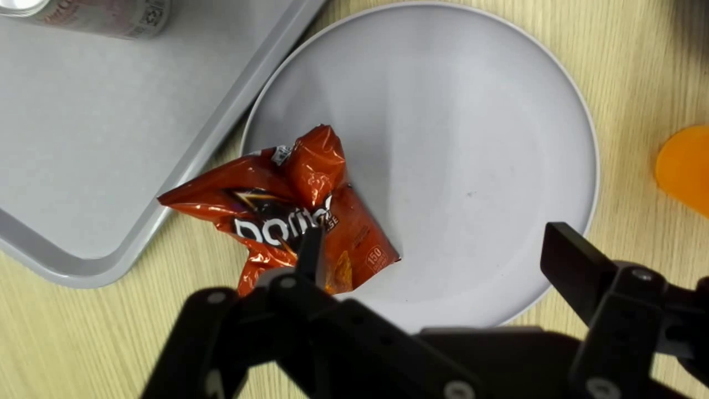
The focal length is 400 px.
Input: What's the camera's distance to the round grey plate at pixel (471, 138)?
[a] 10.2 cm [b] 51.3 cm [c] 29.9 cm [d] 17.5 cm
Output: [c] 29.9 cm
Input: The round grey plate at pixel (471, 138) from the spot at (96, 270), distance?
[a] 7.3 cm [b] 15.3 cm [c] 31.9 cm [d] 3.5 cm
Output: [c] 31.9 cm
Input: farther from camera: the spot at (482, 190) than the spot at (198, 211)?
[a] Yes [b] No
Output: [a] Yes
